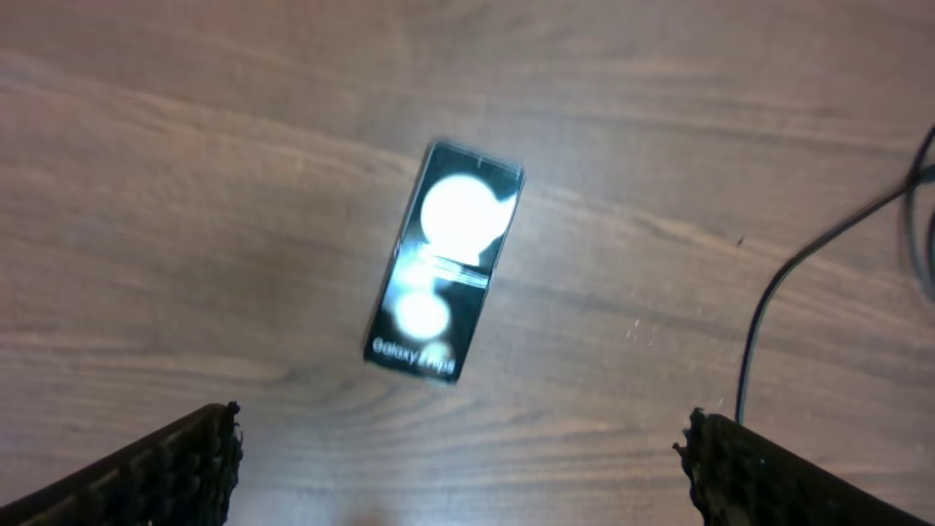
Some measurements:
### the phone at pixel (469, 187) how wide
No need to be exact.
7 cm wide.

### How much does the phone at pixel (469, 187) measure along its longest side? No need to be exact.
16 cm or so.

